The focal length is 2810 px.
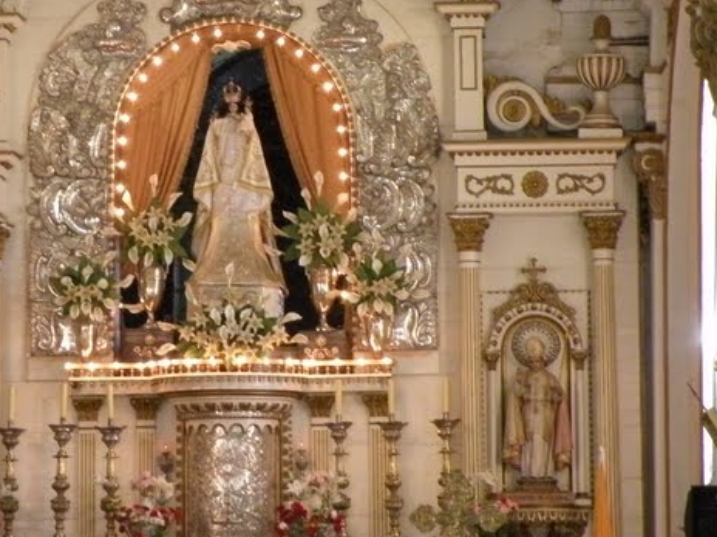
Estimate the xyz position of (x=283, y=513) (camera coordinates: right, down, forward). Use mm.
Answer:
(-567, 1853, 21263)

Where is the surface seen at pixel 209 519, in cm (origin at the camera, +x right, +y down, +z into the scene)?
(-115, 193, 2163)

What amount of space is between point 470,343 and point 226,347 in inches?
77.2

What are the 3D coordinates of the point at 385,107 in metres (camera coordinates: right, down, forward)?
(0.22, -1.30, 22.66)

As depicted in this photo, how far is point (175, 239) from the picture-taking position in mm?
22268

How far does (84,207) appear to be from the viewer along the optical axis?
22.6m

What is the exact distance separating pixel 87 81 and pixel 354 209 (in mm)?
2412

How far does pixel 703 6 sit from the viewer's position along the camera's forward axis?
17.2m

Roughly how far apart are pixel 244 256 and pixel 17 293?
1908 millimetres

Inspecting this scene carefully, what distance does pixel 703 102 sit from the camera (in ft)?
65.0

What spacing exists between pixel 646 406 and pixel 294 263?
3062 millimetres

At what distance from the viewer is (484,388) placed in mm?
22118

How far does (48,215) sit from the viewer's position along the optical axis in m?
22.5

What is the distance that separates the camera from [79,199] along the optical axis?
2257 centimetres

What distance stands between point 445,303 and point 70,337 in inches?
119

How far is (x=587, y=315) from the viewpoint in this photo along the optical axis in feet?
73.0

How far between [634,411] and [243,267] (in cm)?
327

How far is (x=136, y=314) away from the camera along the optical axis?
2261cm
